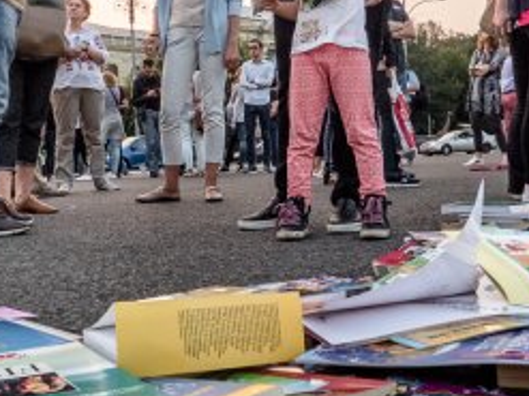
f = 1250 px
(1) Work out how far the colorful book cover near <491, 352> is from the camera's viewpoint. Use inches.
Solution: 38.9
